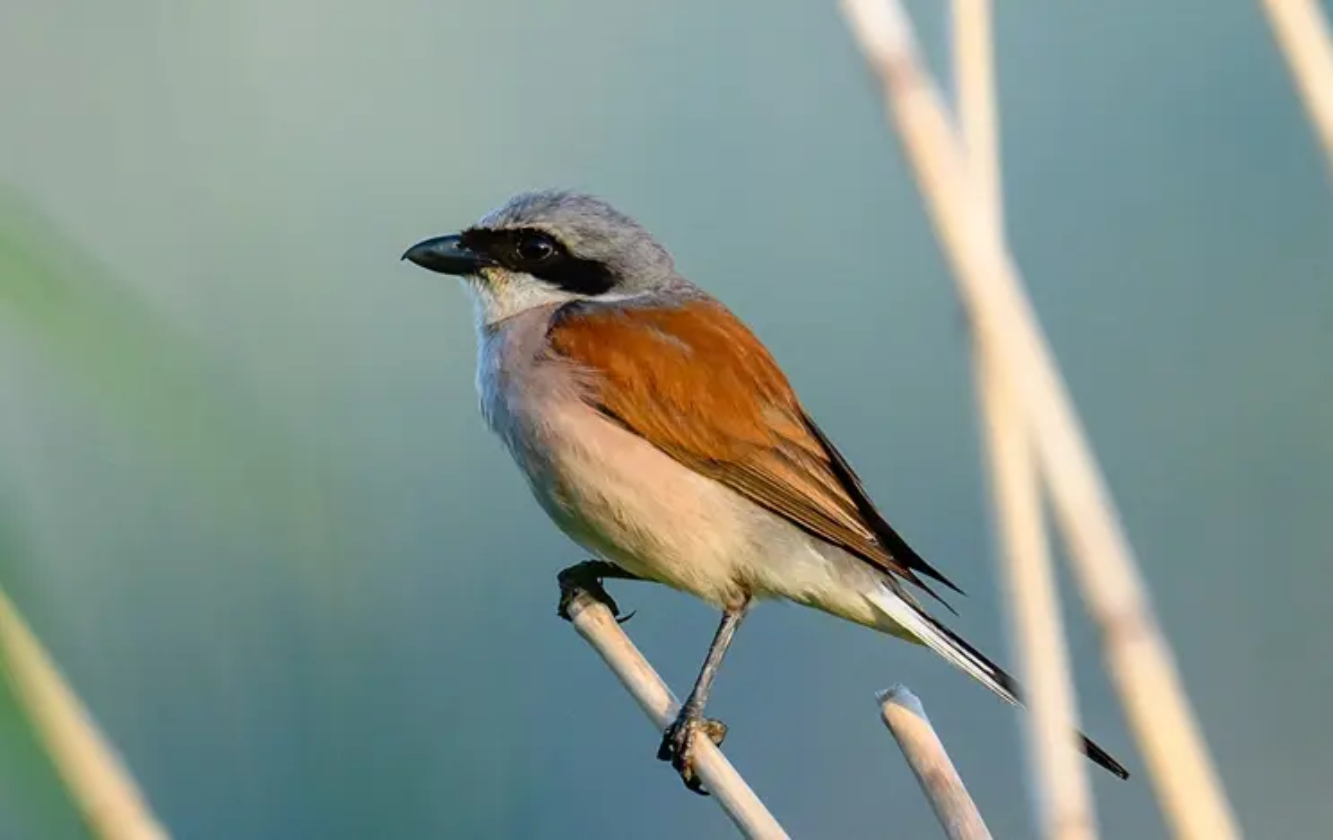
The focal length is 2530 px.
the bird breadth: 5.8cm.
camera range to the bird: 48.9cm.
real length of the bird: 16.5cm.
